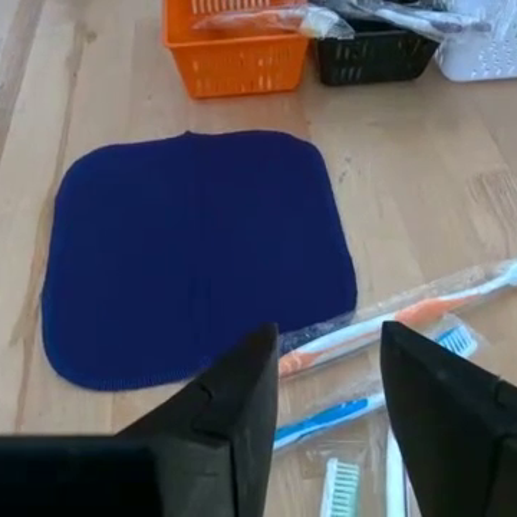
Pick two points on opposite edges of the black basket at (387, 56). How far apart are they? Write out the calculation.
True size ≈ 9.6 cm
Opposite edges: (317, 55), (437, 46)
Size in pixels = √((437 − 317)² + (55 − 46)²) = 120 px
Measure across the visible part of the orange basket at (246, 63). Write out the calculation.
True size ≈ 10.1 cm
Opposite edges: (170, 49), (306, 49)
Size in pixels = 306 − 170 = 136 px
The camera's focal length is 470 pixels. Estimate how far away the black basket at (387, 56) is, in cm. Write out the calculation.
Distance = focal length × true size ÷ size in pixels = 470 × 9.6 ÷ 120 = 37.6 cm
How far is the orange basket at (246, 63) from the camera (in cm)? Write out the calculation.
Distance = focal length × true size ÷ size in pixels = 470 × 10.1 ÷ 136 = 34.9 cm
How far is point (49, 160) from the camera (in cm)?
34.3
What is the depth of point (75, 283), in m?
0.282
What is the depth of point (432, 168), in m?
0.340
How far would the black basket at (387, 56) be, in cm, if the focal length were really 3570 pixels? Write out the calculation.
Distance = focal length × true size ÷ size in pixels = 3570 × 9.6 ÷ 120 = 285.6 cm
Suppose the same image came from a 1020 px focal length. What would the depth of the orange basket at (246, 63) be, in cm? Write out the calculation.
Distance = focal length × true size ÷ size in pixels = 1020 × 10.1 ÷ 136 = 75.8 cm
